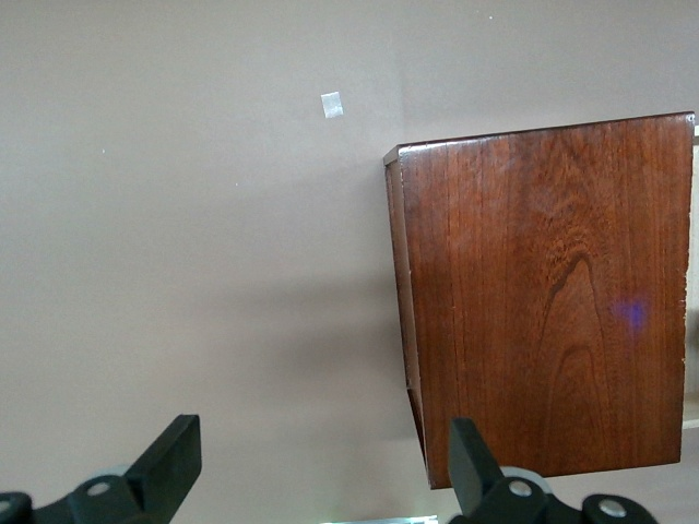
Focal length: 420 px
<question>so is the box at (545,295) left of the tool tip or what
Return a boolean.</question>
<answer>false</answer>
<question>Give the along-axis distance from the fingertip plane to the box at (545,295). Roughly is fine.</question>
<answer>0.23 meters</answer>
